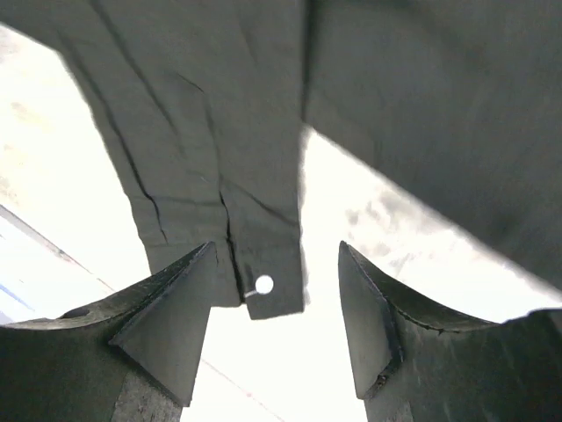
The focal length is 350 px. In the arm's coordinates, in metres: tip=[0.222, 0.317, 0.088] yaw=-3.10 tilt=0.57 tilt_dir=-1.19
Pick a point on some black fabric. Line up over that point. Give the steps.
Black fabric: at (440, 91)
Spot straight below the gripper: (305, 199)
Error right in the picture ~ 0.072 m
Error up in the picture ~ 0.065 m
Picture right, in the arm's axes = (cos(yaw), sin(yaw)) = (cos(-3.10), sin(-3.10)) = (-0.999, -0.042)
Picture up, in the arm's axes = (-sin(yaw), cos(yaw)) = (0.042, -0.999)
Move = error right * picture right + error up * picture up = 0.072 * (-0.999, -0.042) + 0.065 * (0.042, -0.999) = (-0.069, -0.068) m
New position = tip + move = (0.222, 0.317) + (-0.069, -0.068) = (0.153, 0.249) m
Distance to move = sqrt((-0.069)**2 + (-0.068)**2) = 0.097 m
Already lined up (within 0.02 m)? 0.097 >= 0.02, so no
